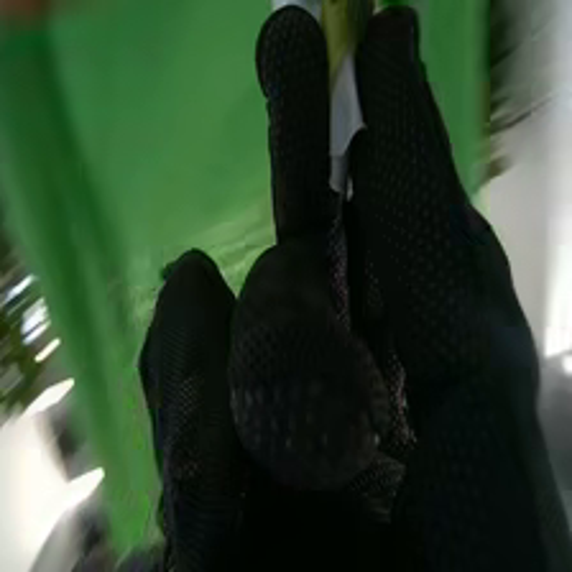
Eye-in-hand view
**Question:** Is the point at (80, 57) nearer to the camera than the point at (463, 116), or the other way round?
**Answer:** The point at (80, 57)

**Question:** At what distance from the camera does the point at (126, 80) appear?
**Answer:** Around 42.9 in

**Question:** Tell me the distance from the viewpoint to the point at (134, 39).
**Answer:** Around 41.7 in

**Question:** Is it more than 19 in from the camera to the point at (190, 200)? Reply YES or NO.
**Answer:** YES

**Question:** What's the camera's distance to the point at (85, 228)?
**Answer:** Around 46.2 in

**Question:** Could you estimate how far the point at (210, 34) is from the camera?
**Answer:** Around 41.1 in

